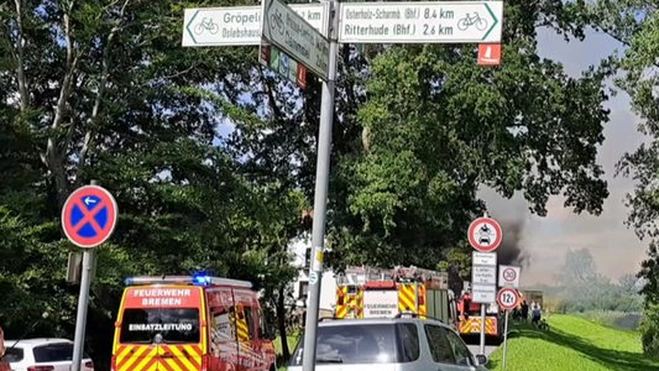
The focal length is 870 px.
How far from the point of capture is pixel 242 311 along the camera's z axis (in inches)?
716

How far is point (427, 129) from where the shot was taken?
32084 millimetres

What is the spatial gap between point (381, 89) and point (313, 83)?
2.82 metres

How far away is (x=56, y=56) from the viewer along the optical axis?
28.6m

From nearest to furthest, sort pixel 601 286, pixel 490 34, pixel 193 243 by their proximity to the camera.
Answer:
pixel 490 34, pixel 193 243, pixel 601 286

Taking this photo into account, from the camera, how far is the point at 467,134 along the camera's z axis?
33.0 m

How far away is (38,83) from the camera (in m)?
29.0

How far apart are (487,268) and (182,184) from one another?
13593 mm

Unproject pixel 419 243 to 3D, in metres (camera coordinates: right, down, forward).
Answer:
(3.94, 2.51, 38.03)

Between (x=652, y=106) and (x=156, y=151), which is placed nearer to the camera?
(x=156, y=151)

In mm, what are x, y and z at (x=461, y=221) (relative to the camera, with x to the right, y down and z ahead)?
(5552, 1530, 36479)

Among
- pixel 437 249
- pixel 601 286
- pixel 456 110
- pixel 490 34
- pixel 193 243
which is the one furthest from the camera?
pixel 601 286

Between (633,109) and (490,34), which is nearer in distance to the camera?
(490,34)

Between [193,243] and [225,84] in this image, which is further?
[225,84]

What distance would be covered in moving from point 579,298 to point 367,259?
147 ft

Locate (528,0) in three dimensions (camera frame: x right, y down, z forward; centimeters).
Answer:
(779, -723, 3390)

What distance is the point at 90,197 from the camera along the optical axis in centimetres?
854

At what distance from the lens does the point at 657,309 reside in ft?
125

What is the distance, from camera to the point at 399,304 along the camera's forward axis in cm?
2663

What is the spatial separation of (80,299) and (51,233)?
16.2m

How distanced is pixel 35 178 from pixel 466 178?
16621mm

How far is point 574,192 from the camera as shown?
36.1 meters

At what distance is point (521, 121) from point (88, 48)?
16287mm
